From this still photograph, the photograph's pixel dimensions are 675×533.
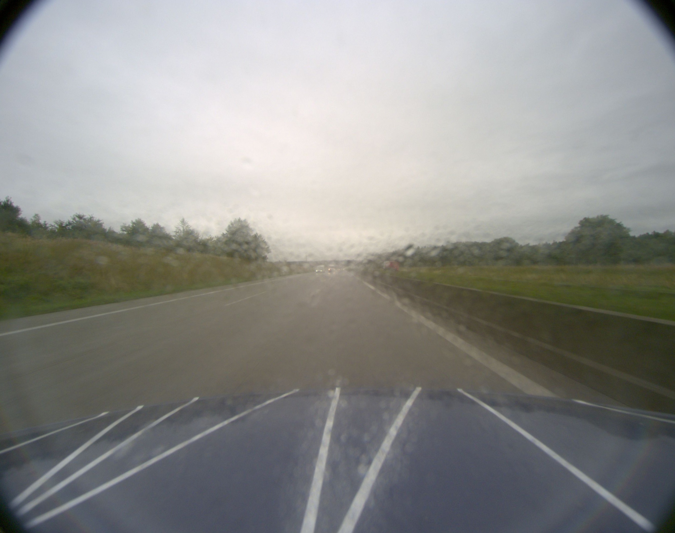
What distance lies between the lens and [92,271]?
16.7m

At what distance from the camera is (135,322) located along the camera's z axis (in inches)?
318

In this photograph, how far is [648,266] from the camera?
23561mm

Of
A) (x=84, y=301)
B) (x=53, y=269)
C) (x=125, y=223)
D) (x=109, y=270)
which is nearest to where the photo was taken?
(x=84, y=301)

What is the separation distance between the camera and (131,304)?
40.0 ft

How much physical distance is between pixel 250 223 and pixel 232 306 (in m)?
47.7

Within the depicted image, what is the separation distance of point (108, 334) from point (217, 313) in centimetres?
297

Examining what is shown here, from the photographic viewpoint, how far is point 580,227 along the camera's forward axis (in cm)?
3684

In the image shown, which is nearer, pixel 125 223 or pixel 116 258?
pixel 116 258

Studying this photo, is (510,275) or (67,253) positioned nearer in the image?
(67,253)

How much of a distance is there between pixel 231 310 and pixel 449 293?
26.6ft

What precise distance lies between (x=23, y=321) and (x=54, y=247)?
1379 centimetres

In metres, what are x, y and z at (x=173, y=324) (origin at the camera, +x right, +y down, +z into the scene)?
(-5.26, 1.75, 7.54)

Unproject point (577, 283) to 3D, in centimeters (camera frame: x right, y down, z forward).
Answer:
(2164, 126, 2151)

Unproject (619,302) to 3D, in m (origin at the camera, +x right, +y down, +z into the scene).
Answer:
(5.50, 0.66, 4.65)

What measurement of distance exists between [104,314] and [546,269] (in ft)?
147

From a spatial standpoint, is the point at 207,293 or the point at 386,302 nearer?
the point at 386,302

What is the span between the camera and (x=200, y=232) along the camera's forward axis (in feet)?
205

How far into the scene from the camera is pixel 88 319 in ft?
28.7

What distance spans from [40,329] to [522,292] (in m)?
14.4

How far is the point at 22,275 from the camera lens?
12.7 metres

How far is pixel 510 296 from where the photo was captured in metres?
6.04

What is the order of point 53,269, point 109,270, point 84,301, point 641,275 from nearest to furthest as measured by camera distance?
point 84,301, point 53,269, point 109,270, point 641,275
